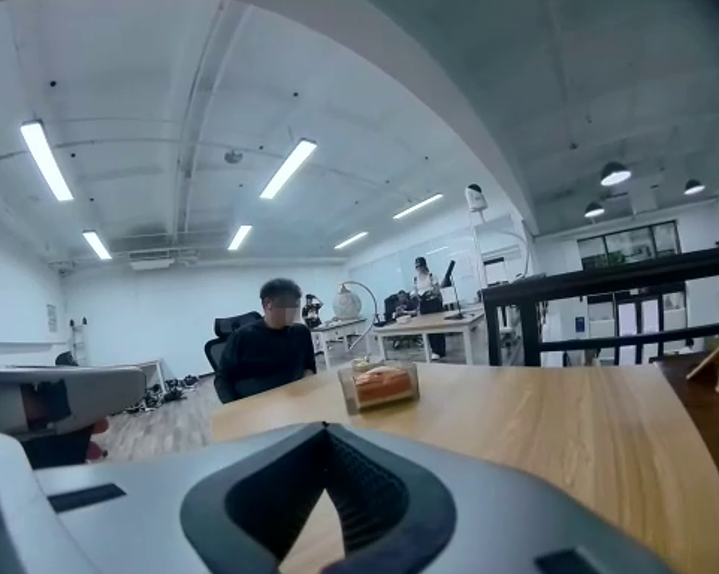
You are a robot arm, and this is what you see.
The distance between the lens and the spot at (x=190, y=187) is 288 centimetres.
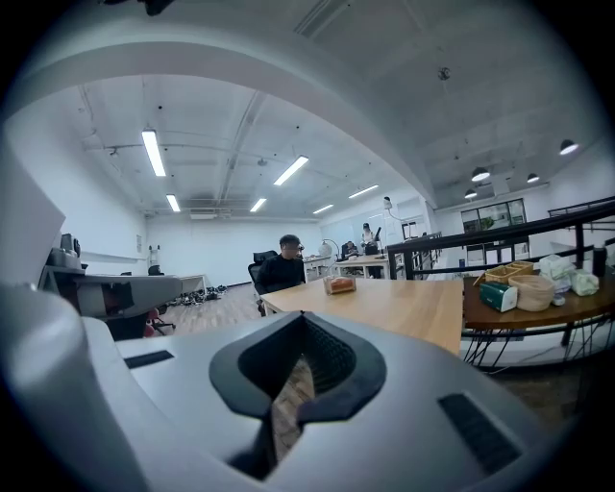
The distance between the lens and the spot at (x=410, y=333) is 37 centimetres.
